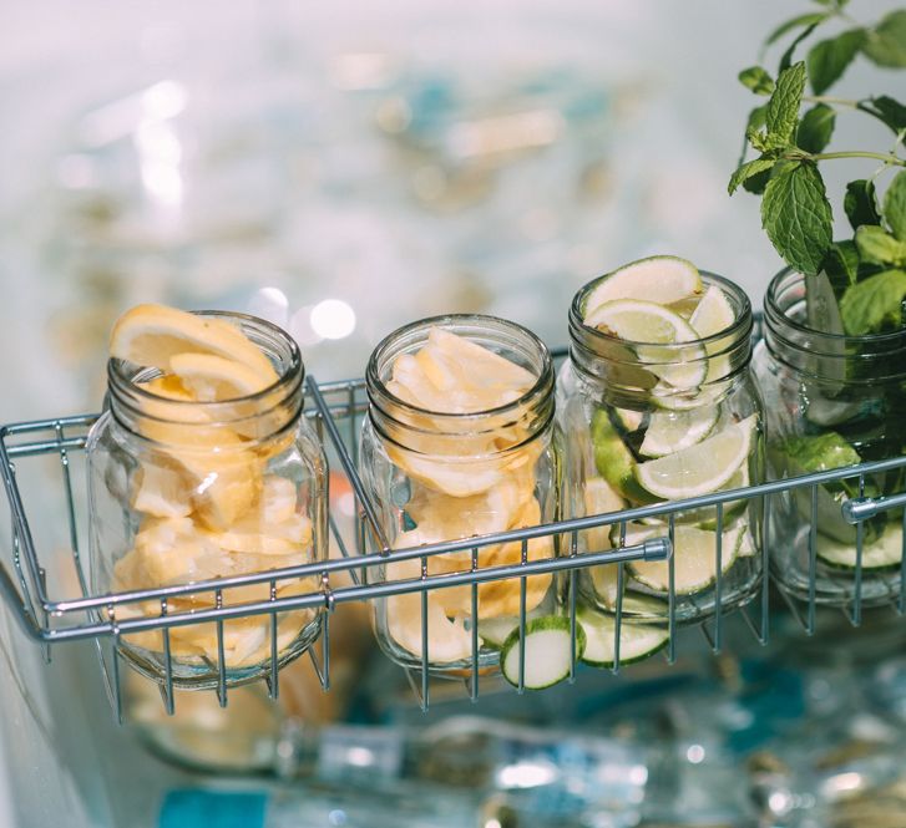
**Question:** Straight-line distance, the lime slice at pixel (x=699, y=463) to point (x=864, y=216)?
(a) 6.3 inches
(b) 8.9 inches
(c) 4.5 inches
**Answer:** c

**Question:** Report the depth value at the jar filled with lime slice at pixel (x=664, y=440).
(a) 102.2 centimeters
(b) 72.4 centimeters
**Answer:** b

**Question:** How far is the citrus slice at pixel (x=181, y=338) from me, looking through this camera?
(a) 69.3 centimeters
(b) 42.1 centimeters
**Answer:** a

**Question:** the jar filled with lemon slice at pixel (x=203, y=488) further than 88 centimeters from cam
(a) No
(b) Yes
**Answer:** a

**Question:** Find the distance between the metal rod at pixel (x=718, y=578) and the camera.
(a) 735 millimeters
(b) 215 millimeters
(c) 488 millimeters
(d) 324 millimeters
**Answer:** a

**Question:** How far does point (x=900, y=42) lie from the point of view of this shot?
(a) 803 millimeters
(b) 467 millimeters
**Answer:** a

